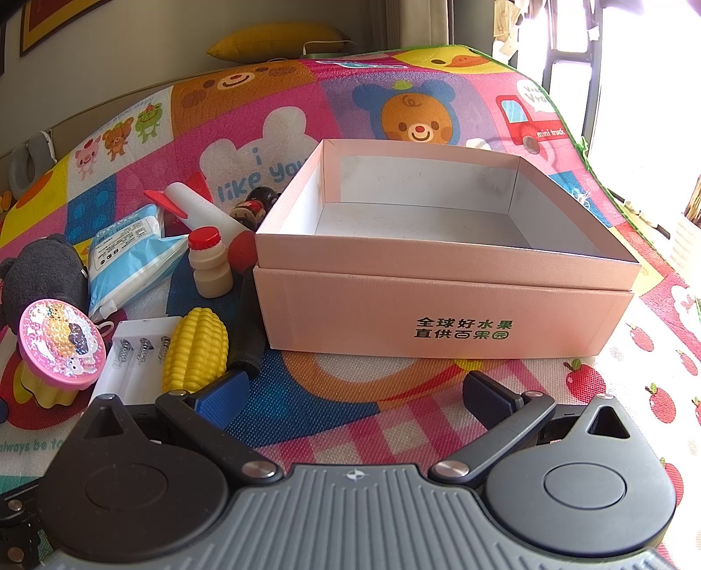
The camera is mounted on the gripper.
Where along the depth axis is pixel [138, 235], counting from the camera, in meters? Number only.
0.192
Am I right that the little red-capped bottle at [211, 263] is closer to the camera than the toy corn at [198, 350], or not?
no
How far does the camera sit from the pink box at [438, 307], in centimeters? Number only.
14.3
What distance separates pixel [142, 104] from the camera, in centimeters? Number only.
34.9
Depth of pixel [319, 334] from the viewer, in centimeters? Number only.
16.1
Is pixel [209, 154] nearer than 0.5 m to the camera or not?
yes
